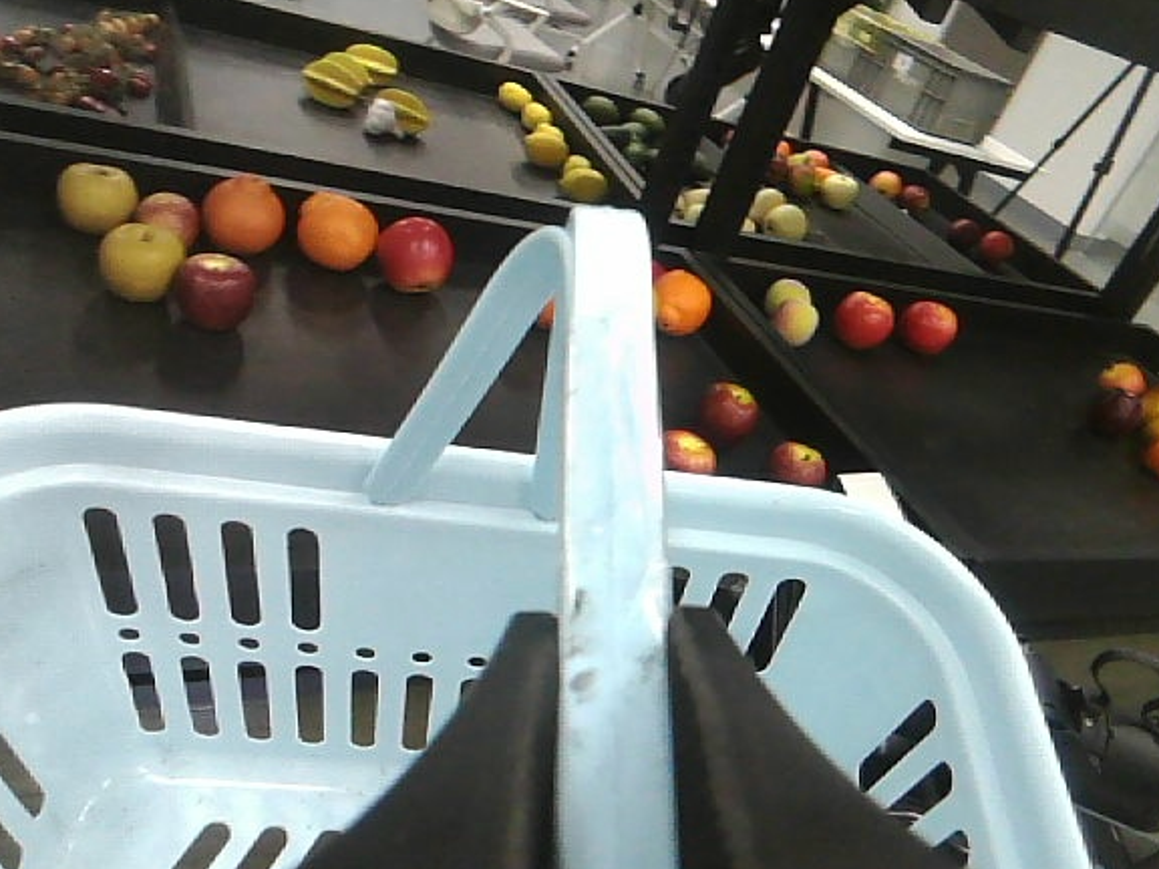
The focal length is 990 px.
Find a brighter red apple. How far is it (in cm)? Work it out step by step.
Position in the image: (415, 252)
Endpoints: (377, 255), (453, 255)
Size in pixels = 453 - 377 = 76 px
Physical size ≈ 9.3 cm
Distance = focal length * physical size / size in pixels = 990 * 9.3 / 76 = 121.1 cm
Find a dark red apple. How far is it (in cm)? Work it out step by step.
Position in the image: (218, 288)
Endpoints: (205, 329), (223, 256)
Size in pixels = sqrt((223 - 205)^2 + (329 - 256)^2) = 75 px
Physical size ≈ 7.7 cm
Distance = focal length * physical size / size in pixels = 990 * 7.7 / 75 = 101.6 cm
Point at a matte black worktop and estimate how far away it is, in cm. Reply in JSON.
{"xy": [355, 357], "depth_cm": 109.6}
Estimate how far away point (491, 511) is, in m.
0.259
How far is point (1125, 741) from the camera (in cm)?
48.2
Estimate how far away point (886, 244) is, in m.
2.191
